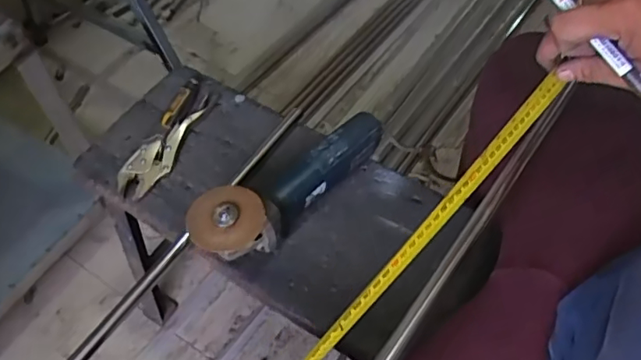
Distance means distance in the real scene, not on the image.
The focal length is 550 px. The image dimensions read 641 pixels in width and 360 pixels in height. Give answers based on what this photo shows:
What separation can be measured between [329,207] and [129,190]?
0.277 metres

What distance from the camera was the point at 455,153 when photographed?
50.28 inches

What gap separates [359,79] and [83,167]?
2.430ft

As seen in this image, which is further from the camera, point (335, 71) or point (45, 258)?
point (335, 71)

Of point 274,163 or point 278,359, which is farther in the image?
point 278,359

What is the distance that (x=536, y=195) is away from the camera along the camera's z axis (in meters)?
0.548

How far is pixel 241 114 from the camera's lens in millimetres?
834

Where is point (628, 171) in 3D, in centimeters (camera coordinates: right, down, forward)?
(29.5, -0.8, 53.0)

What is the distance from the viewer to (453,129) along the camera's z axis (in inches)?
49.81

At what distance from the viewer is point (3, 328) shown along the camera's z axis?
1067 millimetres

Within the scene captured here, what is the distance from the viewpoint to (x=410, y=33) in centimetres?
138.6

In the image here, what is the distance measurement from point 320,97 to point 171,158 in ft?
1.905

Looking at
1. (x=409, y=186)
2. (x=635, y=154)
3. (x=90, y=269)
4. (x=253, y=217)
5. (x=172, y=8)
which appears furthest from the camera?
(x=172, y=8)

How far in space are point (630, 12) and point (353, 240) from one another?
39.6cm

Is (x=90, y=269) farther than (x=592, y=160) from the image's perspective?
Yes

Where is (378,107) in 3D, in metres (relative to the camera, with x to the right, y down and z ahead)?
(0.136, -0.171, 1.299)

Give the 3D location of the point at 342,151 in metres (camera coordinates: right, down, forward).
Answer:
(0.029, -0.037, 0.721)

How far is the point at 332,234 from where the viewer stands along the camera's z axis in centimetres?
70.0

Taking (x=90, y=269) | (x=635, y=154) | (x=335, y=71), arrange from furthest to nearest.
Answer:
1. (x=335, y=71)
2. (x=90, y=269)
3. (x=635, y=154)

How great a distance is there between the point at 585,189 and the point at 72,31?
1.412 meters

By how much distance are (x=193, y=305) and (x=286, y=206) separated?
0.506m

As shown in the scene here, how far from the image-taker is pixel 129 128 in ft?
2.749

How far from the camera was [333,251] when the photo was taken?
2.248 feet
